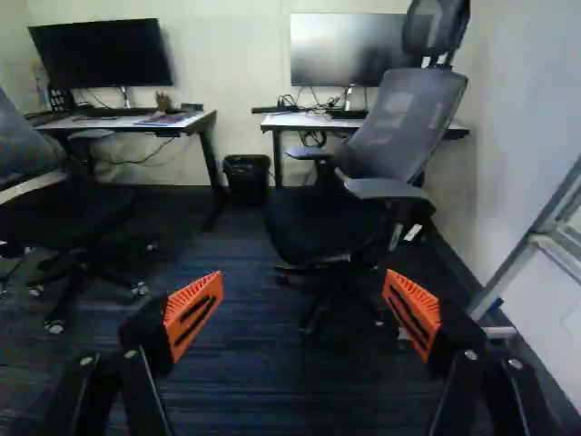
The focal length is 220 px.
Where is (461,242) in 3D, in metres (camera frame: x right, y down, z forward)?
(1.028, 0.094, 1.352)

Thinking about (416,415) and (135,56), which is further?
(135,56)

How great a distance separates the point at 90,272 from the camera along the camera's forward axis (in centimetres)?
119.0

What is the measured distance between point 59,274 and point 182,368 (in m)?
0.949

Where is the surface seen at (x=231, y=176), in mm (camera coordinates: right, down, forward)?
(-550, -419, 1766)

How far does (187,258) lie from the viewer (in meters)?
1.403

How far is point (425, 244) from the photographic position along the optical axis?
5.155 feet

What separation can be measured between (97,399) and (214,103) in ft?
6.448

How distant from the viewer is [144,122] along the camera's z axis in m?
1.329

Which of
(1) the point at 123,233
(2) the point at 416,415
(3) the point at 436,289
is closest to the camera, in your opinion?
(2) the point at 416,415

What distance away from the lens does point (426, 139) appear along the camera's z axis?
2.239 feet

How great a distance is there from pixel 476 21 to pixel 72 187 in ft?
7.839

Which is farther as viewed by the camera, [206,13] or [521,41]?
[206,13]

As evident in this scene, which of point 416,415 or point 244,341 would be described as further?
point 244,341

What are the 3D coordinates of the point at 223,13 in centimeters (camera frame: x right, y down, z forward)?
(-47.6, -137.3, 134.7)

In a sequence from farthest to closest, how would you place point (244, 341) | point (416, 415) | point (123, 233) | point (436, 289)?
point (123, 233) > point (436, 289) > point (244, 341) > point (416, 415)

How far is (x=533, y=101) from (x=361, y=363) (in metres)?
1.352

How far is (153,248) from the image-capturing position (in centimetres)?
145.9

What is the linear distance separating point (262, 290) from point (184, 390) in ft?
1.759

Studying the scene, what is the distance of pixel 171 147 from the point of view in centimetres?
189.6

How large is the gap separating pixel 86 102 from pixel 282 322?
2244 mm

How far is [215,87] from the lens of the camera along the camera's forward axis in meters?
1.602

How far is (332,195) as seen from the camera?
1003mm
